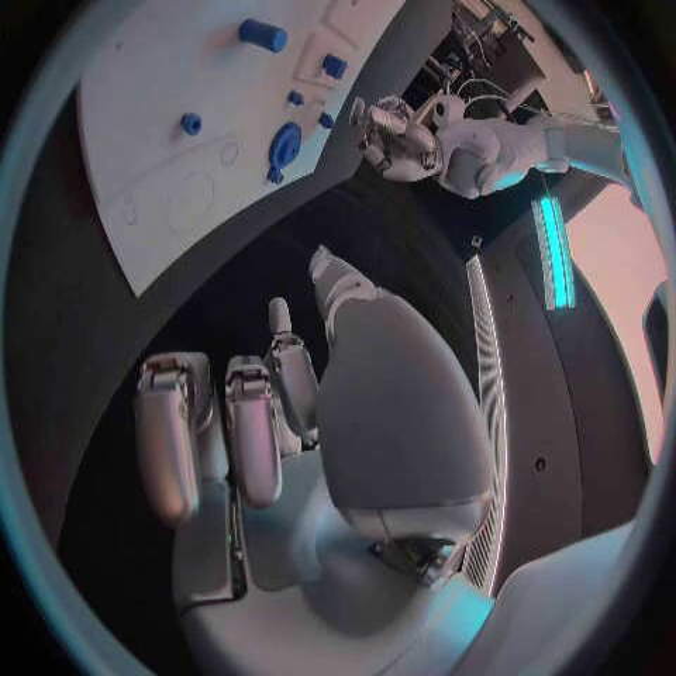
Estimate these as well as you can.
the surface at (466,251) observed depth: 226.9 centimetres
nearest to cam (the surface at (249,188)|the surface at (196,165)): the surface at (196,165)
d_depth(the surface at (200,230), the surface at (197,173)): 5.9 centimetres
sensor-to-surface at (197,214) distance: 17.5 centimetres
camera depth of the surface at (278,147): 20.5 centimetres
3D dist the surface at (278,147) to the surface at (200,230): 13.7 centimetres
